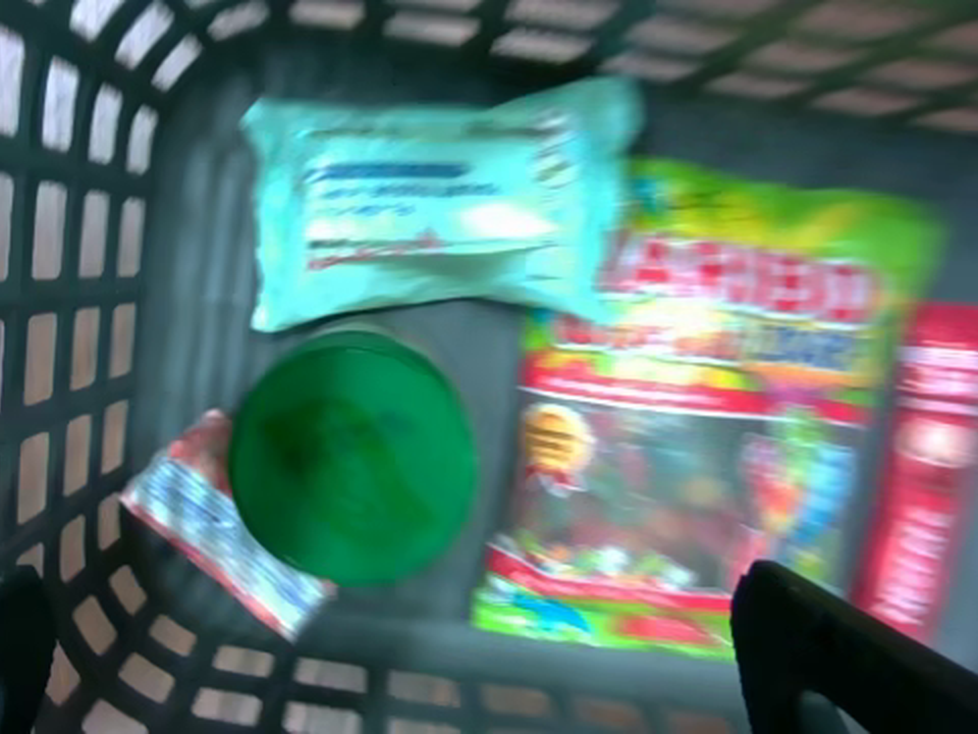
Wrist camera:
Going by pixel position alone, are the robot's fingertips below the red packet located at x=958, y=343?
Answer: yes
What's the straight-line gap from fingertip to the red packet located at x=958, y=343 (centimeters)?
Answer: 26.4 cm
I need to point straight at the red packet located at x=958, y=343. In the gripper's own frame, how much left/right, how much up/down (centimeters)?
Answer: right 21.2 cm; down 2.8 cm
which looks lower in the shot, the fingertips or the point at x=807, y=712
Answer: the point at x=807, y=712
